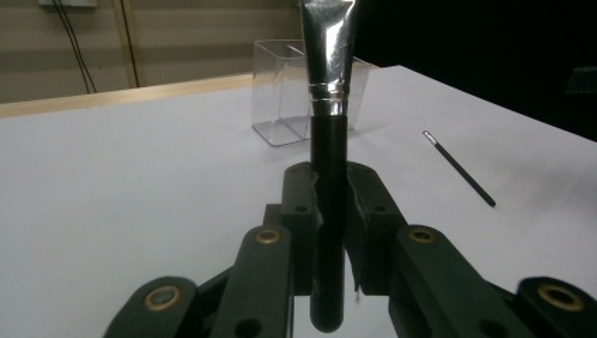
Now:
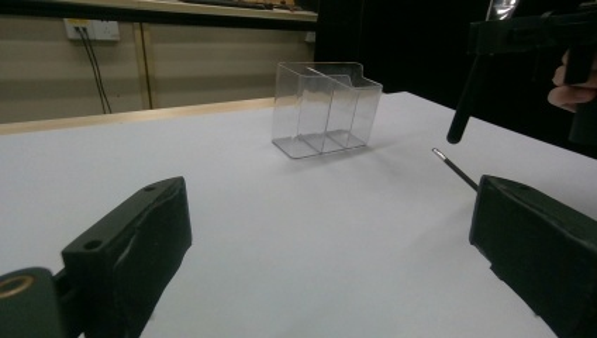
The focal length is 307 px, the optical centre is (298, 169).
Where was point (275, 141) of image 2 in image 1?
[255, 126]
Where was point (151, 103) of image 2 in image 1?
[136, 75]
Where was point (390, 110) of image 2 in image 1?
[381, 87]
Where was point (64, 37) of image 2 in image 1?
[34, 3]
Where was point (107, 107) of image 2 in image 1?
[89, 81]
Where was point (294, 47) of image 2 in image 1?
[286, 13]
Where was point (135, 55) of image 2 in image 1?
[116, 23]
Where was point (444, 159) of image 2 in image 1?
[434, 144]
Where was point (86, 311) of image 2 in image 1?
on the gripper
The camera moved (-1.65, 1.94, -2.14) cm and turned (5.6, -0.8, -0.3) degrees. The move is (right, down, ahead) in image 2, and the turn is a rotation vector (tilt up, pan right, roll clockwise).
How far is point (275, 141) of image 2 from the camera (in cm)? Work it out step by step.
Match in image 1: (255, 126)
Lens distortion: small
Without the rotation = (255, 126) rotated by (-5.6, 0.8, 0.3) degrees = (260, 156)
Shift in x = 260 - 275 = -15 px
Pixels from centre = 260 - 298 = -38 px
Depth = (focal length × move right - pixels from centre × move ahead) / shift = (307 × (-1.65) - (-38) × (-2.14)) / (-15) = (-506.55 - 81.32) / (-15) = -587.87 / (-15) = 39.2 cm
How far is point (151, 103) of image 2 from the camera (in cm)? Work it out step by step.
Match in image 1: (136, 75)
Lens distortion: small
Without the rotation = (136, 75) rotated by (-5.6, 0.8, 0.3) degrees = (146, 107)
Shift in x = 146 - 151 = -5 px, too small to triangulate
Depth ≈ 146.5 cm
